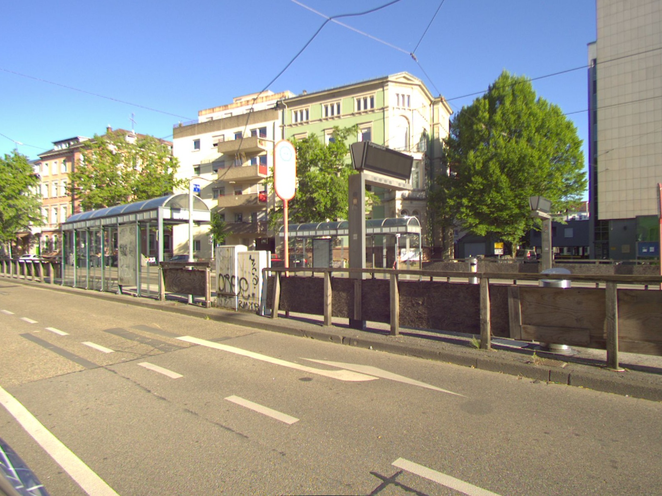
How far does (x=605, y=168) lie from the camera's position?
33612 mm

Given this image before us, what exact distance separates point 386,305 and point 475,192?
91.2ft

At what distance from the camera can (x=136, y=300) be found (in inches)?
461

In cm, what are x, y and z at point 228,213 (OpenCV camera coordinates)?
(-1089, -356, 4374)

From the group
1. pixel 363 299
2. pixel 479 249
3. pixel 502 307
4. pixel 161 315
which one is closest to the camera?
pixel 502 307

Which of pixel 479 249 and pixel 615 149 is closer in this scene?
pixel 615 149

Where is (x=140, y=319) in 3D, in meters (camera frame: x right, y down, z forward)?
(-4.23, 1.55, 9.15)

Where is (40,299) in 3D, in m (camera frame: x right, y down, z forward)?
(-9.73, 1.66, 13.77)

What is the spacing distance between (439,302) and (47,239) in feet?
228

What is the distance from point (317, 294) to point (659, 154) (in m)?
35.4

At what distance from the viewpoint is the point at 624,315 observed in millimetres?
4550

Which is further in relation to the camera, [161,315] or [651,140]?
[651,140]

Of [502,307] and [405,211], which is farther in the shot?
[405,211]

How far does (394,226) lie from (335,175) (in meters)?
17.0

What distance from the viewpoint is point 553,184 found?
2821 centimetres

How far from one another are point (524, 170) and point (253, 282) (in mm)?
25068

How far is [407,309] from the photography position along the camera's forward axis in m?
6.32

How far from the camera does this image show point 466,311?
227 inches

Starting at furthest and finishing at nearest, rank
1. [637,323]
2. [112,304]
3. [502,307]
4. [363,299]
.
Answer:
[112,304]
[363,299]
[502,307]
[637,323]

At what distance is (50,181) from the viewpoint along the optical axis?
59.7 metres

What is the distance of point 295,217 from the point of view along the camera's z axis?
3271 cm

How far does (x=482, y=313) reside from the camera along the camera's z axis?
5584 mm

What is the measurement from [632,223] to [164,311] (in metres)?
36.0
